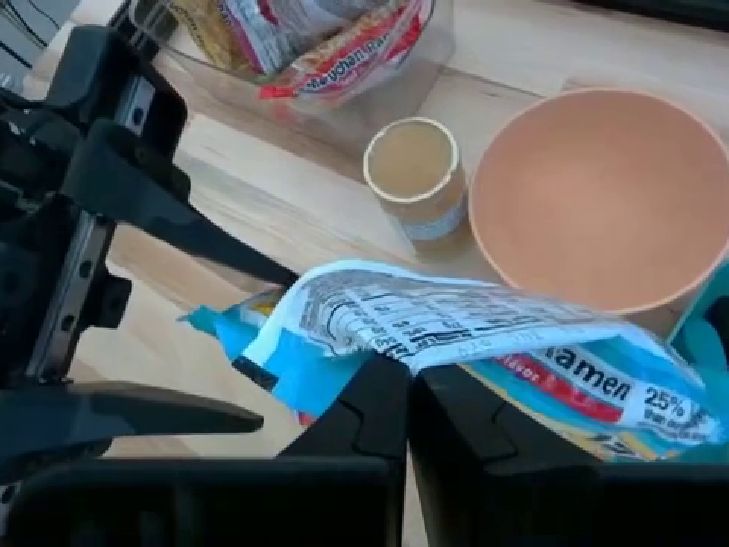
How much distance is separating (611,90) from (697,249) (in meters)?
0.112

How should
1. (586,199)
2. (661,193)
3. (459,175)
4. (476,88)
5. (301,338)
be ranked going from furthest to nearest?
1. (476,88)
2. (586,199)
3. (661,193)
4. (459,175)
5. (301,338)

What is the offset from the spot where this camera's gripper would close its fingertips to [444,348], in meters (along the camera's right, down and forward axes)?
(0.006, -0.004, -0.012)

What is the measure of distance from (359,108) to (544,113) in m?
0.185

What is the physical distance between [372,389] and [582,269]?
306mm

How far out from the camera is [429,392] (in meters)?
0.079

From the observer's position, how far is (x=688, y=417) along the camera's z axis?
0.124 meters

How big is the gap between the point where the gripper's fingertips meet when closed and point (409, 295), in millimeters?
18

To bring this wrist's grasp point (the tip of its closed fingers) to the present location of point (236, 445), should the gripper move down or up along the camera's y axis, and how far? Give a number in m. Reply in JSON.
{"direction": "down", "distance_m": 0.118}

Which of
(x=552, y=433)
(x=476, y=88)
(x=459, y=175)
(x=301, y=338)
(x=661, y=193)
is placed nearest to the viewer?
(x=552, y=433)

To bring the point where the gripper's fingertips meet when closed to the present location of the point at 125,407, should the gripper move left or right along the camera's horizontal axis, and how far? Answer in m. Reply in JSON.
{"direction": "left", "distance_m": 0.086}

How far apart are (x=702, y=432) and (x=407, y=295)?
8.3cm

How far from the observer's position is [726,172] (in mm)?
278

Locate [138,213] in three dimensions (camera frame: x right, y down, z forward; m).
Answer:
(-0.075, -0.020, 0.162)

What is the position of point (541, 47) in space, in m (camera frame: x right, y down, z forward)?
(0.152, -0.194, 0.424)

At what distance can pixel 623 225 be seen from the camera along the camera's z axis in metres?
0.343

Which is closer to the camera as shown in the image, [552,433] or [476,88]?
[552,433]

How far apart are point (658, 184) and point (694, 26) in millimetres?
165

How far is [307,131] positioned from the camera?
1.539ft

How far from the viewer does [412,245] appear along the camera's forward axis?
36.1cm

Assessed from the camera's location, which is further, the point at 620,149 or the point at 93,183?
the point at 620,149

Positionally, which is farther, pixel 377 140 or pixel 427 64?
pixel 427 64

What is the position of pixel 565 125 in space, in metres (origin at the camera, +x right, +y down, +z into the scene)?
(0.137, -0.101, 0.335)

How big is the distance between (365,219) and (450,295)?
30.5cm

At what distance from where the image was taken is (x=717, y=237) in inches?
10.79

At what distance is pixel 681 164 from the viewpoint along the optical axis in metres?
0.307

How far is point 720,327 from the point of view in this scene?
30.7cm
